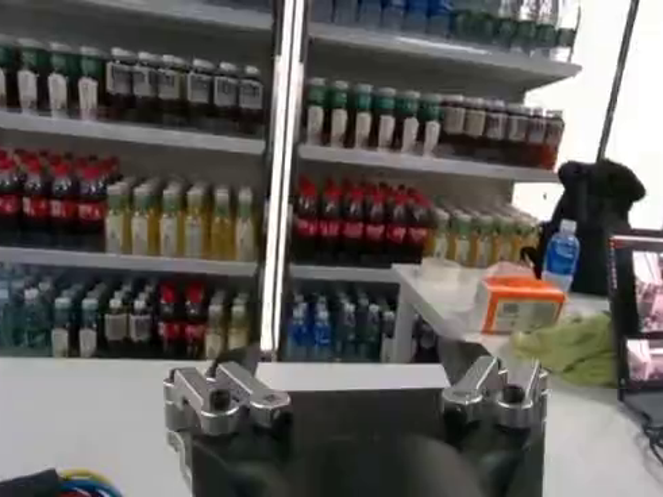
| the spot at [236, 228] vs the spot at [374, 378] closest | The spot at [374, 378]. |
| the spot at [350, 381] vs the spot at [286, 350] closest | The spot at [350, 381]. |
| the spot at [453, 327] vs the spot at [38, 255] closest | The spot at [453, 327]. |
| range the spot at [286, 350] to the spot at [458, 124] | 0.88 m. |
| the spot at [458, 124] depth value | 1.37 m. |
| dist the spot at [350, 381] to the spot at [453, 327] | 0.32 m. |
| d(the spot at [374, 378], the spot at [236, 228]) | 0.82 m. |
